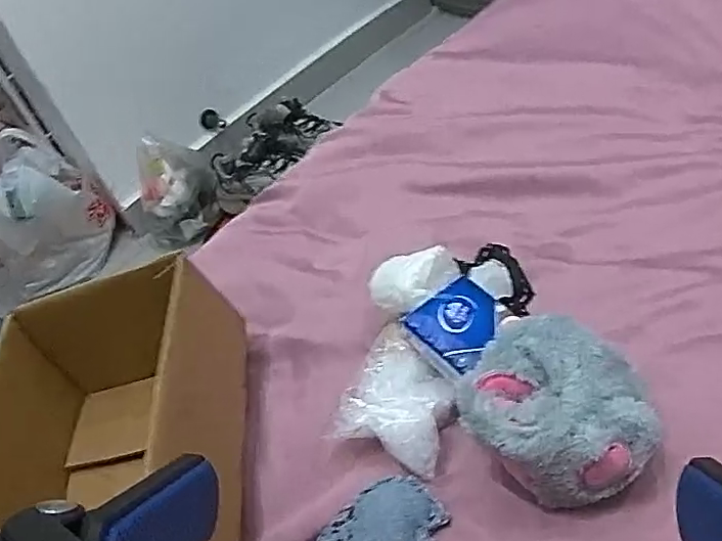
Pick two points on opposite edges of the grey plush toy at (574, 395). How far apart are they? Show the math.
Real span: about 7.3 cm
Edge pixels: (504, 463), (619, 352)
Span in pixels = sqrt((619 - 504)^2 + (463 - 352)^2) = 160 px
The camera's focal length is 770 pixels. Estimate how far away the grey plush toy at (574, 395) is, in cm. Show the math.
Depth = focal length * real span / span in pixels = 770 * 7.3 / 160 = 35.1 cm
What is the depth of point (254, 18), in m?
1.53
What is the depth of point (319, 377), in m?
0.47
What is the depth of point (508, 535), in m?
0.36
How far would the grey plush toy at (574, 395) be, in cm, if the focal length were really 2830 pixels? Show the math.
Depth = focal length * real span / span in pixels = 2830 * 7.3 / 160 = 129.1 cm
